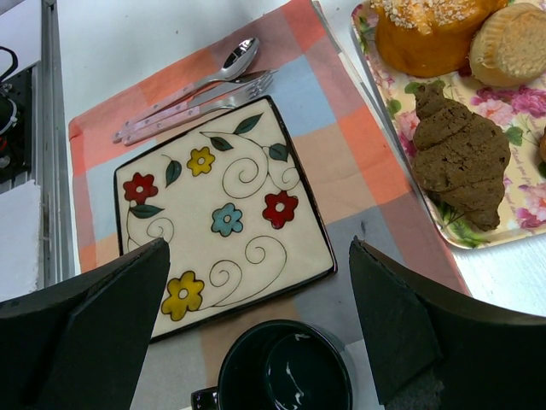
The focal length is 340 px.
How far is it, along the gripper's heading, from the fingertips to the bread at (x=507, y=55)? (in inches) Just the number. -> 7.5
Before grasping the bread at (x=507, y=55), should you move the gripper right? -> Yes.
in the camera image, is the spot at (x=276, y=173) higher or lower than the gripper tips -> Higher.
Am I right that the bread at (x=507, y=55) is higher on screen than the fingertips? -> Yes.
